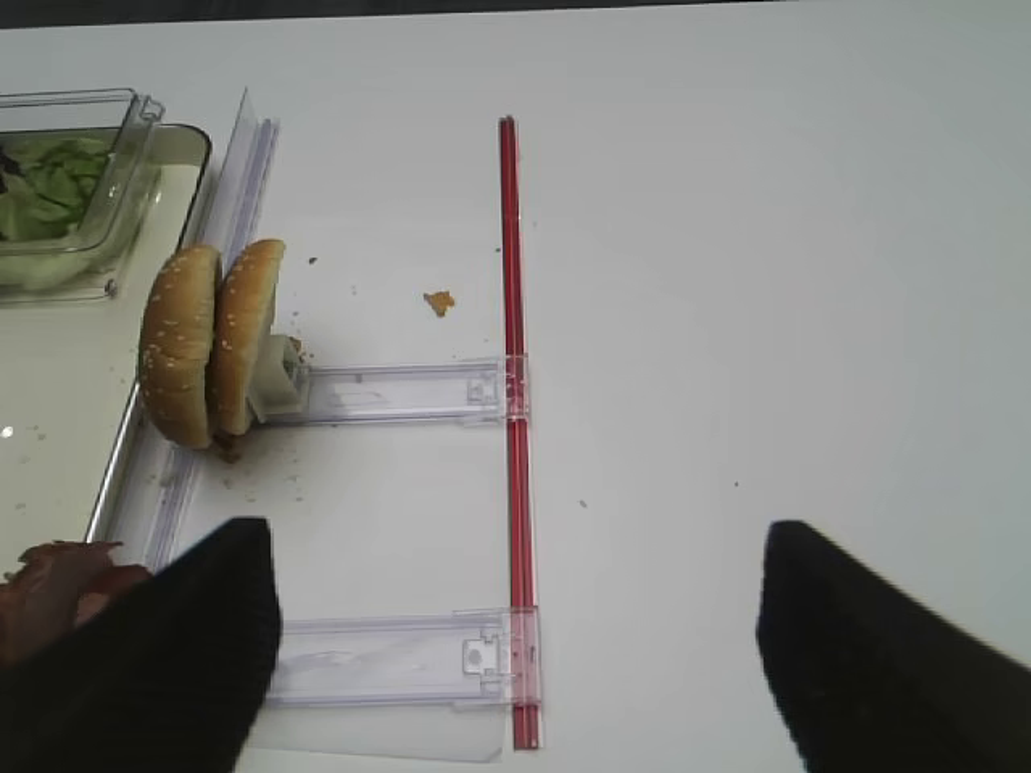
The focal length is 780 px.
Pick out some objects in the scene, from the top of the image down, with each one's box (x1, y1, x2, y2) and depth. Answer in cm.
1. clear plastic container: [0, 89, 163, 303]; 47.2 cm
2. red strip: [499, 116, 540, 750]; 34.7 cm
3. green lettuce: [0, 138, 108, 242]; 47.1 cm
4. brown crumb: [424, 290, 456, 317]; 45.0 cm
5. brown crumb: [213, 432, 242, 464]; 38.9 cm
6. reddish-brown meat: [0, 541, 150, 667]; 27.5 cm

